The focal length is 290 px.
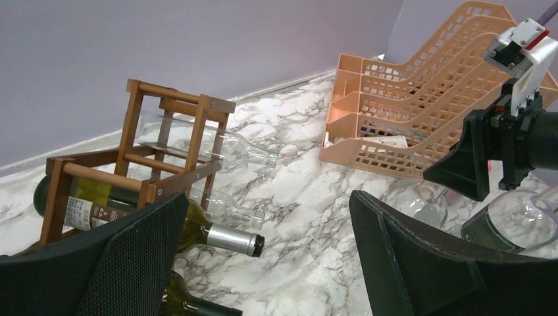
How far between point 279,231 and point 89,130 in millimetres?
475

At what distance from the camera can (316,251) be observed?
1.692 ft

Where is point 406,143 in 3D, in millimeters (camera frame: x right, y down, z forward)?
(274, -40, 620)

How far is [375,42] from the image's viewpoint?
0.931 m

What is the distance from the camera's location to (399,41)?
0.940m

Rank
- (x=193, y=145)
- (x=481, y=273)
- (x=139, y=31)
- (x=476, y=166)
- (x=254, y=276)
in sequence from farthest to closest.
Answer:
(x=139, y=31) > (x=254, y=276) > (x=193, y=145) > (x=476, y=166) > (x=481, y=273)

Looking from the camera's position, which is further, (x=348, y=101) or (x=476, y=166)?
(x=348, y=101)

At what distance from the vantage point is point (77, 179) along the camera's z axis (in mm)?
341

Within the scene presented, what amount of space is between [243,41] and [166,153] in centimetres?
34.4

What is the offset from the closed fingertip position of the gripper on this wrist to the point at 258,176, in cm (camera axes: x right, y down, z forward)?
(-4.3, 1.2, 46.1)

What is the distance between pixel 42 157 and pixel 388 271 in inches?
28.91

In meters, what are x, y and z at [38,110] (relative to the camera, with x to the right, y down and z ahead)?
(-0.467, -0.098, 0.541)

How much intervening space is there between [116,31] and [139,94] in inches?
7.76

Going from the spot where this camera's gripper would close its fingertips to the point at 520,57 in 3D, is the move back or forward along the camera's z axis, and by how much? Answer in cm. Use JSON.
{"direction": "forward", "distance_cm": 10.5}

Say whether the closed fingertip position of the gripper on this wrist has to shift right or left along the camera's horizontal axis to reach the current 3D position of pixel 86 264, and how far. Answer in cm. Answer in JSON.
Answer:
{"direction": "left", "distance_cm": 4.1}

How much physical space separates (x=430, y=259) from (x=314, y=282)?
445mm

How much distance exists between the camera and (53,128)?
0.580 meters

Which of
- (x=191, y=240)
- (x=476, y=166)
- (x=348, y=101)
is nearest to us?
(x=476, y=166)

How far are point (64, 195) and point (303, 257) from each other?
0.367 metres

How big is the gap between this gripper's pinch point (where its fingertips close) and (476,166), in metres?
0.274

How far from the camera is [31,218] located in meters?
0.507

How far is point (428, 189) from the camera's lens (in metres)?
0.394

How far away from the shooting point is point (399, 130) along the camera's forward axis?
2.106 feet

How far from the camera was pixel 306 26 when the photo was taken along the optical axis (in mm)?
735

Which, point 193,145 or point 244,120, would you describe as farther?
point 244,120

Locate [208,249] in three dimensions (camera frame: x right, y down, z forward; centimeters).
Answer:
(-12.8, 15.6, 50.1)
